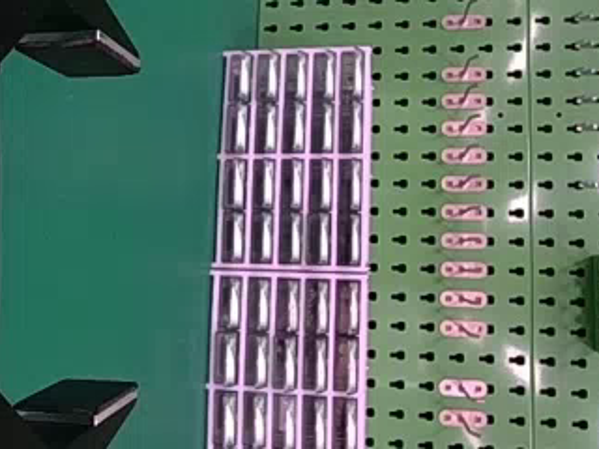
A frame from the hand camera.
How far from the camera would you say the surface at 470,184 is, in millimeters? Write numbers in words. Six hundred eighty millimetres.
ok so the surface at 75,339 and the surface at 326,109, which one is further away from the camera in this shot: The surface at 326,109.
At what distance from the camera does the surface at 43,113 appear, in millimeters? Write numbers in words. Three hundred fourteen millimetres.
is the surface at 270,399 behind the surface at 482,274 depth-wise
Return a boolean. False
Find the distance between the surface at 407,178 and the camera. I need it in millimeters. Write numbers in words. Seven hundred three millimetres.
